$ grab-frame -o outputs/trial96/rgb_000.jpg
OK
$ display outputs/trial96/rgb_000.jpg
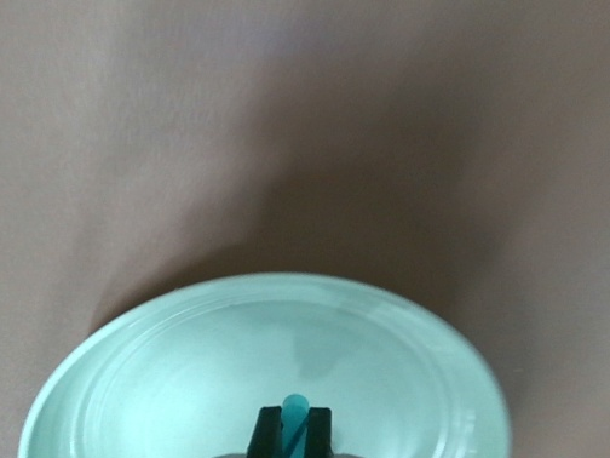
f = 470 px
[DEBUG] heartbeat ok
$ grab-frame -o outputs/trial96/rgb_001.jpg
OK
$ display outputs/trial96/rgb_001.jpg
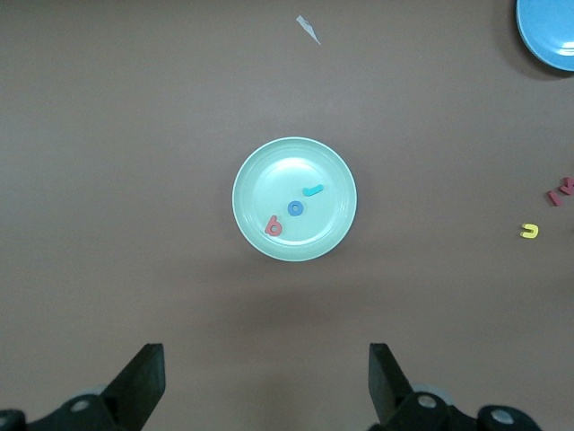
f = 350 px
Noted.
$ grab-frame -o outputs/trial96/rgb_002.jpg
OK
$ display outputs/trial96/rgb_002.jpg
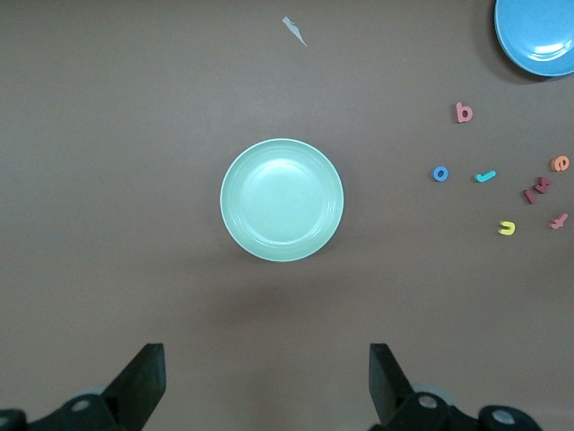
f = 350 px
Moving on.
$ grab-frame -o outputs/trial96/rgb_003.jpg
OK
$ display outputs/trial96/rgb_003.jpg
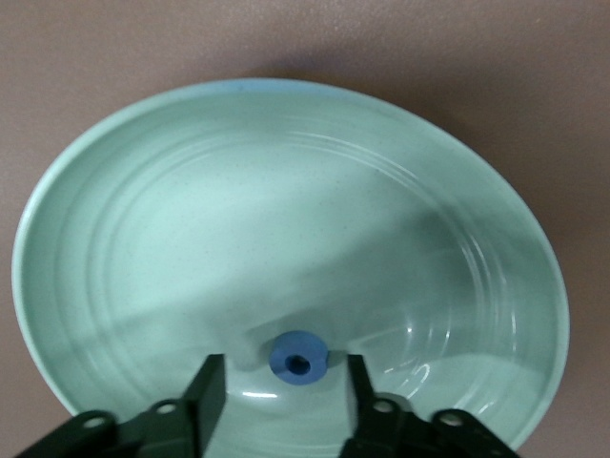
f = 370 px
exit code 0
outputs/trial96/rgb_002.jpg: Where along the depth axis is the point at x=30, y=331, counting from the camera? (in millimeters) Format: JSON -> {"estimate_mm": 594}
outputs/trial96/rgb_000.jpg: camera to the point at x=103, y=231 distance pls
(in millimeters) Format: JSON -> {"estimate_mm": 171}
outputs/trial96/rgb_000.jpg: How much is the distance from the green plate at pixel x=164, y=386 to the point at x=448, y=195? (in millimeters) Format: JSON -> {"estimate_mm": 137}
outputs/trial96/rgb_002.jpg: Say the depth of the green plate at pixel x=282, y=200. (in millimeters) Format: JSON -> {"estimate_mm": 577}
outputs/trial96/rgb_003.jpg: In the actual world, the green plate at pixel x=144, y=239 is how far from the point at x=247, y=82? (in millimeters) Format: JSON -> {"estimate_mm": 78}
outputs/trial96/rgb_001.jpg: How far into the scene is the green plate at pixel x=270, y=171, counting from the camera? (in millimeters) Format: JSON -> {"estimate_mm": 566}
